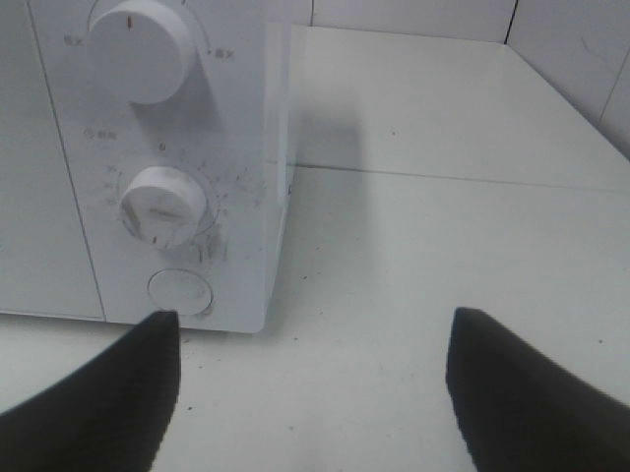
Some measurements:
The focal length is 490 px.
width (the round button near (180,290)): 4 cm
